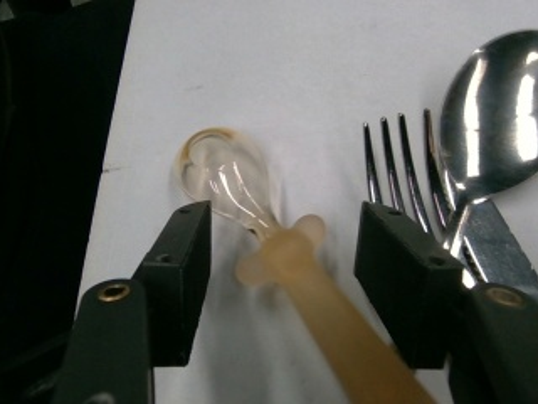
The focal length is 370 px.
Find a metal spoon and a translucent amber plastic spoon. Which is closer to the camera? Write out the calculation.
Metal spoon: at (515, 108), depth ≈ 11.4 cm
Translucent amber plastic spoon: at (288, 270), depth ≈ 8.8 cm
Depths: 8.8 < 11.4
Answer: translucent amber plastic spoon
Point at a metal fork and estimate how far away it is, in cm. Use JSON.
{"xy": [392, 167], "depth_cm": 12.0}
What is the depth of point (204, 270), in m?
0.087
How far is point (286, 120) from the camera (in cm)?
13.2
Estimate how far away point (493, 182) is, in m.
0.112
